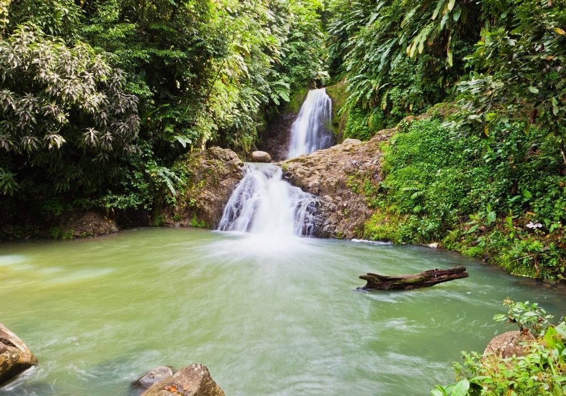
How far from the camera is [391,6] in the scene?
10.6m

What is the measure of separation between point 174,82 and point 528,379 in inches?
497

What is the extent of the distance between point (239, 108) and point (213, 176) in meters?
5.31

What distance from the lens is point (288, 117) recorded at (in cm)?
1862

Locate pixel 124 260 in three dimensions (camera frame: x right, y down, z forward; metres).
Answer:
(-3.37, 1.33, 7.00)

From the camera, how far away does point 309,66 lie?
63.8 ft

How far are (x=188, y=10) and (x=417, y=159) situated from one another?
916cm

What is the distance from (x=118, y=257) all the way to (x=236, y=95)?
875 centimetres

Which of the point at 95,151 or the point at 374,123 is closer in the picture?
the point at 95,151

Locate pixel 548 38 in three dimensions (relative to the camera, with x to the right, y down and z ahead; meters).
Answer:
(3.24, -1.95, 4.01)

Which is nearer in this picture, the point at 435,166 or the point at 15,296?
the point at 15,296

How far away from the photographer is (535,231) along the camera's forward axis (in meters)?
5.60

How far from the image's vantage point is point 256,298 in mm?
4922

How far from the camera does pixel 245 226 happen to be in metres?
10.6

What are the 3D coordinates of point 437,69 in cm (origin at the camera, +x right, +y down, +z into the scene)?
(458, -383, 977)

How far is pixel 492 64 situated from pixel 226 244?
668cm

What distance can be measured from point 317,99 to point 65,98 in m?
12.6

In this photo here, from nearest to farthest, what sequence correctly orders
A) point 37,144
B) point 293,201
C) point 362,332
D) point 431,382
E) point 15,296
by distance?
1. point 431,382
2. point 362,332
3. point 15,296
4. point 37,144
5. point 293,201

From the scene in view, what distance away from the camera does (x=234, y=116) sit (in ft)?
46.6

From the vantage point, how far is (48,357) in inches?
128

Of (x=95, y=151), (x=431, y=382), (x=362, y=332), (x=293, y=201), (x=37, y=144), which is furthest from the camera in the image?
(x=293, y=201)

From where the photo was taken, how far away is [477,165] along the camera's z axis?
7.48 m

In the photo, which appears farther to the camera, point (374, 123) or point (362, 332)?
point (374, 123)
